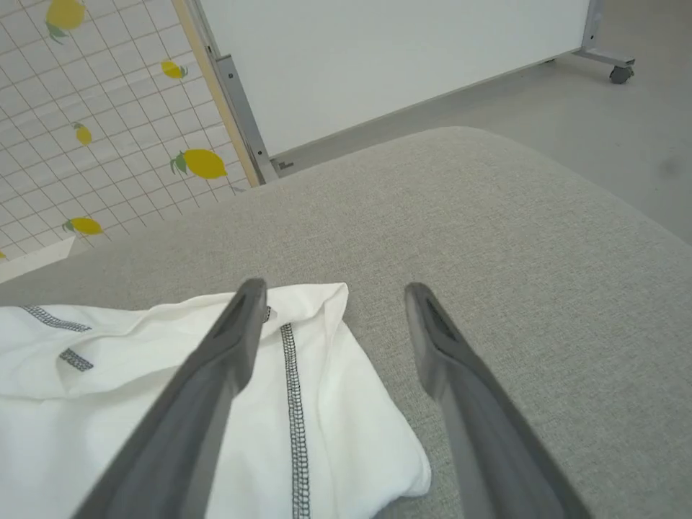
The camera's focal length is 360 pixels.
- the point at (569, 189) z-depth: 33 cm
- point-to-point distance the point at (63, 286)–the point at (11, 260): 74 cm
- the point at (543, 166) distance to camera: 36 cm
- the point at (11, 260) camera distance: 82 cm
- the point at (461, 86) to the point at (543, 166) straight line: 95 cm
- estimated depth of the point at (63, 286): 34 cm
